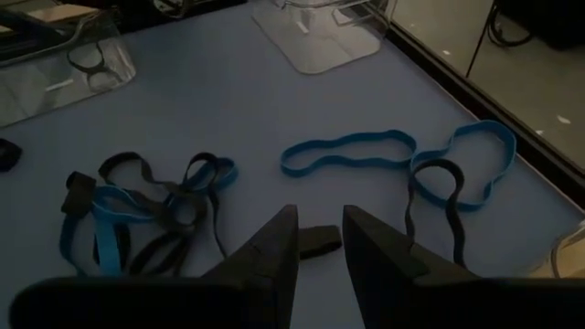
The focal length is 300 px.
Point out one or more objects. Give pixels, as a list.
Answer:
- small black band [319, 239]

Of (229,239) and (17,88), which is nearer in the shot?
(229,239)

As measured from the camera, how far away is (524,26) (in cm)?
189.2

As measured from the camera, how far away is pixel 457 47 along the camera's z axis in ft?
6.12

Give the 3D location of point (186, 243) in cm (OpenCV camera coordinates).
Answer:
(-10.1, 7.3, 27.7)

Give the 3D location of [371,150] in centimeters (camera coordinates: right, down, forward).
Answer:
(8.8, -1.8, 34.3)

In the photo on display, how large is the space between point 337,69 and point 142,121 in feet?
0.92

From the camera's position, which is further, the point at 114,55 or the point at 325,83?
the point at 114,55

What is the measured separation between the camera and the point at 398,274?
62mm

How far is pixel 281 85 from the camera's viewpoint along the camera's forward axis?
1.377ft

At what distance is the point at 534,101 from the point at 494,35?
60.3 cm

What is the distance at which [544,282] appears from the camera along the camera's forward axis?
0.04 metres

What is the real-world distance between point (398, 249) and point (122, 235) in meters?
0.29

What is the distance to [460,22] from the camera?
79.54 inches

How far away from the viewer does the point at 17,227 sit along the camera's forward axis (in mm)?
308

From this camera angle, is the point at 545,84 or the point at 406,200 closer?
the point at 406,200

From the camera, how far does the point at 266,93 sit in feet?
1.35

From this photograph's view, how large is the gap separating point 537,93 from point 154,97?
191.6 centimetres
